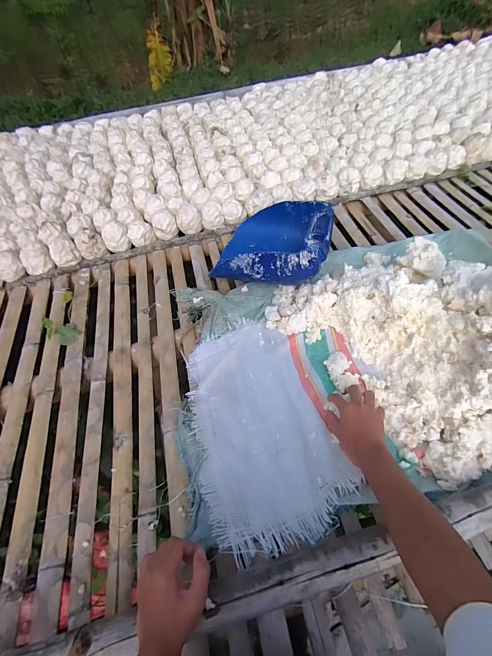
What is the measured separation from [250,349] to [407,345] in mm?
359

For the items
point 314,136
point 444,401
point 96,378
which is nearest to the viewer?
point 444,401

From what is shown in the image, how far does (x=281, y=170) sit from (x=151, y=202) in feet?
1.57

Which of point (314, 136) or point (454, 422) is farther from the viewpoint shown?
point (314, 136)

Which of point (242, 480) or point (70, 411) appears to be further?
point (70, 411)

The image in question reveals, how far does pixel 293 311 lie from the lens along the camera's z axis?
31.64 inches

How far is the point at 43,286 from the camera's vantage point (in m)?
0.97

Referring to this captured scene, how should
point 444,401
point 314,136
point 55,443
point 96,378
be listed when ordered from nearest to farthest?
point 444,401 → point 55,443 → point 96,378 → point 314,136

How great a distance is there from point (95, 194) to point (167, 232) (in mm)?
336

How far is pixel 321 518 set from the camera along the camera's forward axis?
0.52 m

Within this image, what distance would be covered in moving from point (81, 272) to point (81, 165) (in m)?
0.52

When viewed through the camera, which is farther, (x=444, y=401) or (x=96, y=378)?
(x=96, y=378)

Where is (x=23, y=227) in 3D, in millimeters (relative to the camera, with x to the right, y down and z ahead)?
(-747, -336, 1016)

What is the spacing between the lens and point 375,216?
3.413ft

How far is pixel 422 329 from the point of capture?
66.8 centimetres

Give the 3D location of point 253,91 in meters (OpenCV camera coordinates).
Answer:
(0.038, -1.191, 1.520)

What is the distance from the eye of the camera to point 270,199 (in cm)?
103.3

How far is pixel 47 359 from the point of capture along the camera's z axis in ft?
2.64

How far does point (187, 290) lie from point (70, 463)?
1.680 feet

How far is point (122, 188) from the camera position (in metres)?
1.09

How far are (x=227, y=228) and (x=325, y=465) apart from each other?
80.0cm

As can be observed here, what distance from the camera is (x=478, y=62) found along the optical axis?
143.8cm

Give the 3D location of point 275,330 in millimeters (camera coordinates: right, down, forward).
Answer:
(79, 7, 799)
